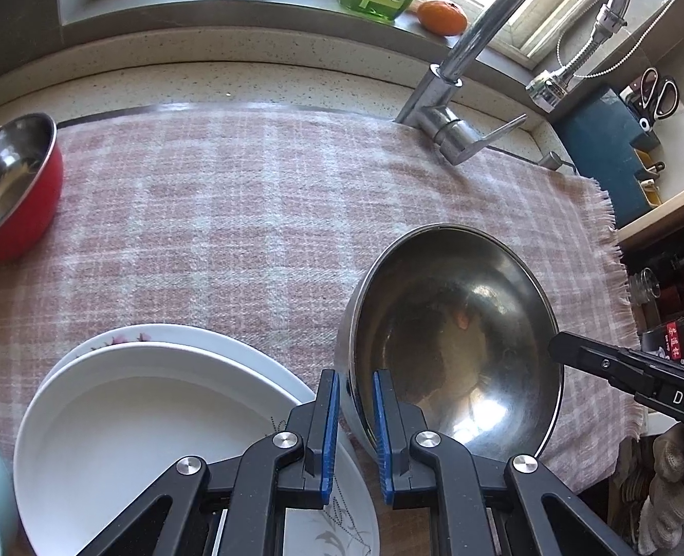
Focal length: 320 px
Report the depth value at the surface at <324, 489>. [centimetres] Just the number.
6.4

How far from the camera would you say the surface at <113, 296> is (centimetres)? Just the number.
15.6

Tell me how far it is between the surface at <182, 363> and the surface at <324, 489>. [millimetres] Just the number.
82

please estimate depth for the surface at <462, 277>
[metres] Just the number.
0.180

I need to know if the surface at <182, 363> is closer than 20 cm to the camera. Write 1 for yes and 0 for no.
1

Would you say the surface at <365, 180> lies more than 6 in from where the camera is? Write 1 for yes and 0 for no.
1

